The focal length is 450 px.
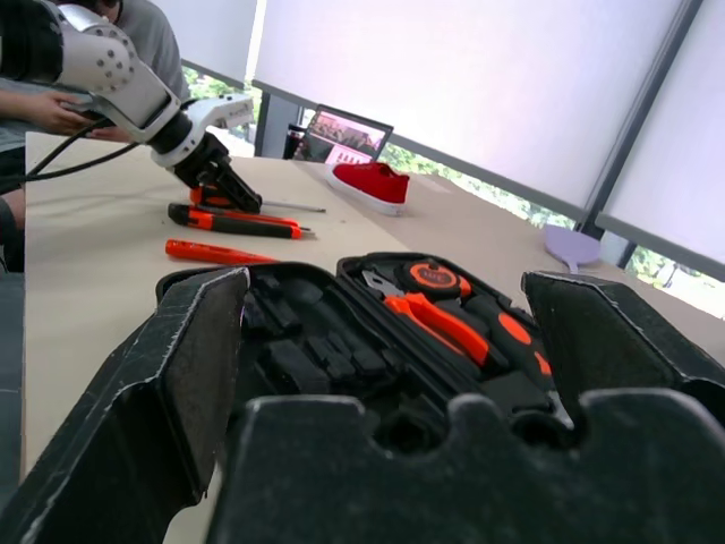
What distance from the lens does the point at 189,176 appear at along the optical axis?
1.517ft

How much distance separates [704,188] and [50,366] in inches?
34.82

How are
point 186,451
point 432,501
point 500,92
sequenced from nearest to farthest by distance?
1. point 432,501
2. point 186,451
3. point 500,92

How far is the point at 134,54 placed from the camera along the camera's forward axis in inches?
14.49

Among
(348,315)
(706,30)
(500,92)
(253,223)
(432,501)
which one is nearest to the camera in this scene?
(432,501)

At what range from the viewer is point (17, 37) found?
0.301 metres

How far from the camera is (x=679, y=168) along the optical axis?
2.411 feet

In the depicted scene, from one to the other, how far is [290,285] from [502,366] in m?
0.172

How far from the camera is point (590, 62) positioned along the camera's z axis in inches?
31.60

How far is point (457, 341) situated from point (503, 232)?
0.480m

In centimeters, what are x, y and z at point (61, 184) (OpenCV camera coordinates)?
(-30.8, -8.7, 45.9)

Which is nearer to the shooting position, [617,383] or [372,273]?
[617,383]

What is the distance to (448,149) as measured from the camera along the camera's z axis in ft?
3.253

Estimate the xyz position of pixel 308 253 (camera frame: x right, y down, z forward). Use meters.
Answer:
(-0.052, -0.016, 0.473)

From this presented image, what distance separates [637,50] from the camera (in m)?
0.760

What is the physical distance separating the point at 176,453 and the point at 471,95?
1003mm

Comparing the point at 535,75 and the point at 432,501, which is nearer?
the point at 432,501

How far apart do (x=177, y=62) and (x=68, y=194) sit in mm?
858

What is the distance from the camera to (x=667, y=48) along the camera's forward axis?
73.4cm

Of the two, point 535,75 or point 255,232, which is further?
point 535,75

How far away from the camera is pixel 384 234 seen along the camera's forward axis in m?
0.587

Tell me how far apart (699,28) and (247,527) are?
0.970 metres

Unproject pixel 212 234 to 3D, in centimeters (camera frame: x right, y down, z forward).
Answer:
(-14.5, -3.4, 44.4)
